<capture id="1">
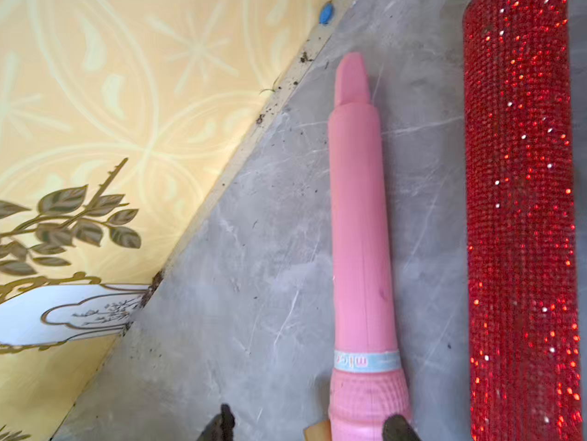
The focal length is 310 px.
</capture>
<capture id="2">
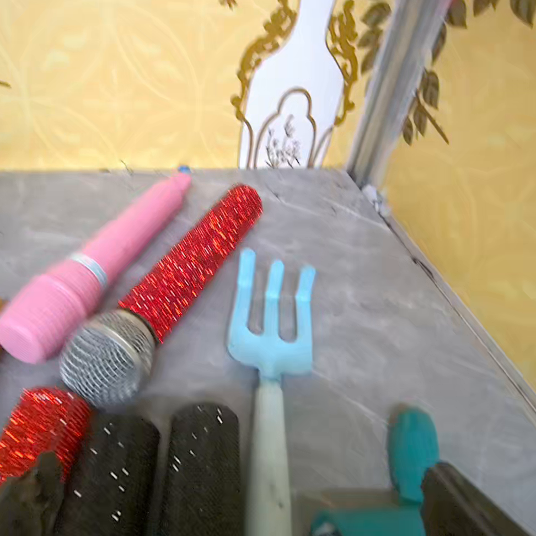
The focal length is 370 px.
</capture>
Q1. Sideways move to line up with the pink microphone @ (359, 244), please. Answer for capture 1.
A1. Right 32 mm.

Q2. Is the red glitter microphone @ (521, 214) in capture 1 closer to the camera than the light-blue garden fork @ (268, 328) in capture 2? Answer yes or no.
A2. Yes.

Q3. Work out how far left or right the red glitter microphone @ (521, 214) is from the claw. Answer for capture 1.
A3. Right 84 mm.

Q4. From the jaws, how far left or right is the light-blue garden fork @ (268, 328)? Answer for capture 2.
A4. Right 26 mm.

